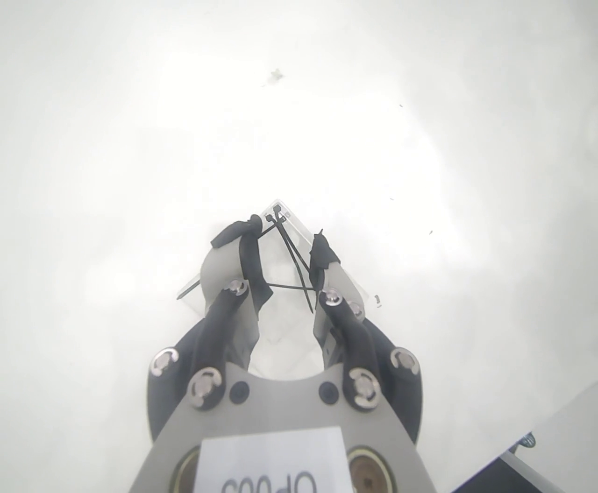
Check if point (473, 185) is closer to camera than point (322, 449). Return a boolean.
false
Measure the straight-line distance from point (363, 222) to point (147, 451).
Straight line: 28.1cm.
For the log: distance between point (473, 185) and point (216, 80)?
About 24.1cm, straight-line.
